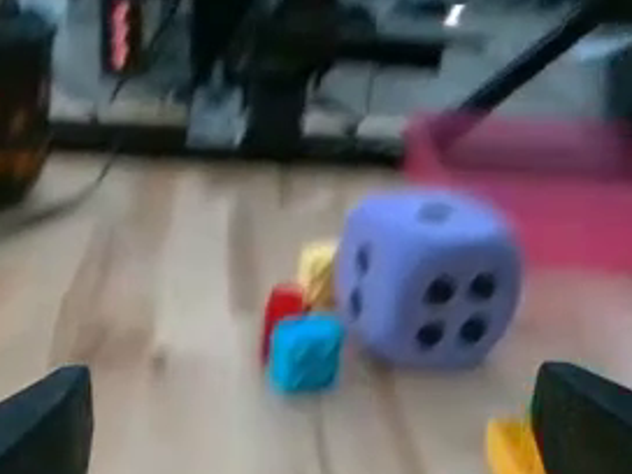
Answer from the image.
Operator: How far off is pixel <363, 59> from whoever took this picture (centimeters)? Format: JSON
Robot: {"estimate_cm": 111.7}
Operator: How far off is pixel <498, 189> from whoever took this picture (centimeters)? Format: JSON
Robot: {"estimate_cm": 52.6}
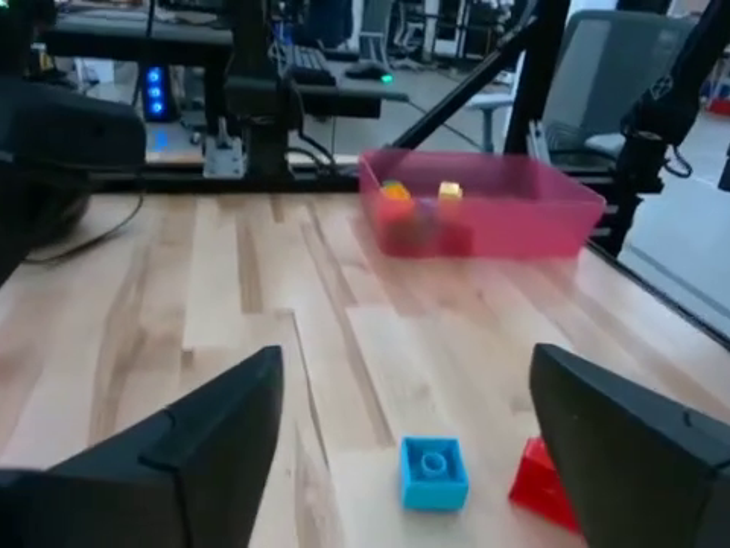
Operator: How far off is pixel <514, 178> from whoever took this picture (centimeters)? Format: JSON
Robot: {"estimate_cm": 68.7}
Operator: How far off is pixel <495, 387> from whoever took this picture (centimeters)? Format: JSON
Robot: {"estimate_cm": 35.3}
